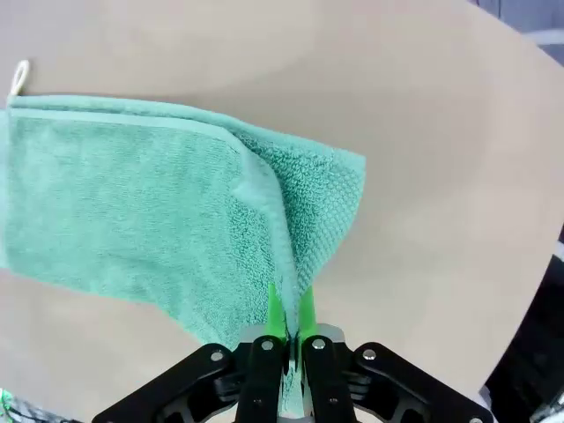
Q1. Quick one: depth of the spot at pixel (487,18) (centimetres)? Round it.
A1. 22 cm.

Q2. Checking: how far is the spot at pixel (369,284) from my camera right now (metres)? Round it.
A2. 0.30 m.

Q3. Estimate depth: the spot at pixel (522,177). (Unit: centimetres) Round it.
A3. 28 cm.

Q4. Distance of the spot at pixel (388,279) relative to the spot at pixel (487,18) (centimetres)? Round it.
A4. 28 cm.

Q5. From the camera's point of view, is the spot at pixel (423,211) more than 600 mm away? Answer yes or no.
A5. No.

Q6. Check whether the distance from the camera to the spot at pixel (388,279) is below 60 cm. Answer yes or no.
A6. Yes.

